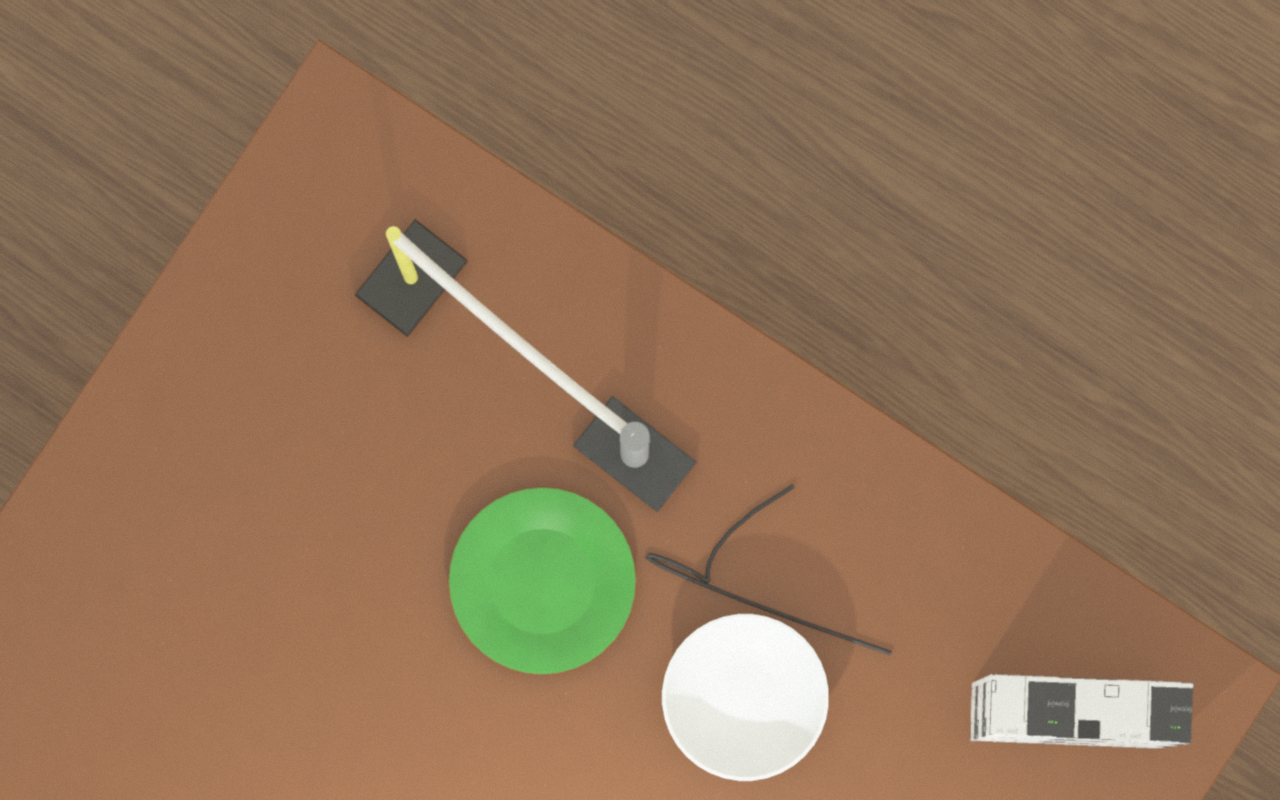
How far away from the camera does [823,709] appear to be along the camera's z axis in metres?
5.27

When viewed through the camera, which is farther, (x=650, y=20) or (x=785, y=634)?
(x=650, y=20)

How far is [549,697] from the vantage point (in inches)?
209.14

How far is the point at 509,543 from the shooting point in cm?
532.1

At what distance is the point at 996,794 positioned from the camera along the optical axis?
5.30 m

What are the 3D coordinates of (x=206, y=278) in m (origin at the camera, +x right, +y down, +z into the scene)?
(-0.436, -0.122, 5.346)

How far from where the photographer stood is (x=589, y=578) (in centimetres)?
531.8

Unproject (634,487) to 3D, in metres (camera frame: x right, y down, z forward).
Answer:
(-0.005, 0.087, 5.314)

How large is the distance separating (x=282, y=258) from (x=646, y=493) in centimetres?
43.7

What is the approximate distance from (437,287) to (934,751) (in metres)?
0.68

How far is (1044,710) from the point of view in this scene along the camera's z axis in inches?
197.67

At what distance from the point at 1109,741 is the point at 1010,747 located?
23.7cm

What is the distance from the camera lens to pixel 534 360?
16.666 ft

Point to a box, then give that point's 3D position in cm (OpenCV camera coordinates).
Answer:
(1081, 711), at (41.7, 29.4, 502.1)

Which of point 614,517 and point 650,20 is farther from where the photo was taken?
point 650,20

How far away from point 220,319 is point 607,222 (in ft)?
3.31

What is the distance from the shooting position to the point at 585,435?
5.32 m

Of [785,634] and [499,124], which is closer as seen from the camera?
[785,634]
